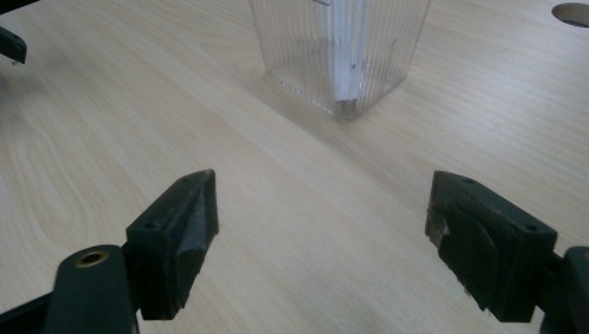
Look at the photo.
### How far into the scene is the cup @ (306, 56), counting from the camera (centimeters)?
Approximately 21.3 centimeters.

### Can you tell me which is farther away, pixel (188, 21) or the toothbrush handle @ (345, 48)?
Pixel (188, 21).

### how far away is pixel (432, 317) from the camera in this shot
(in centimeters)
About 15.0 centimeters.

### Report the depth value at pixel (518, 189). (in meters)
I'd estimate 0.187 meters.

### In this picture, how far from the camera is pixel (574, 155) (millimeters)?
The camera is 199 millimeters from pixel (574, 155).

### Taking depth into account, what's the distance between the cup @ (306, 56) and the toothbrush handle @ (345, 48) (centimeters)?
Just about 3.9 centimeters.

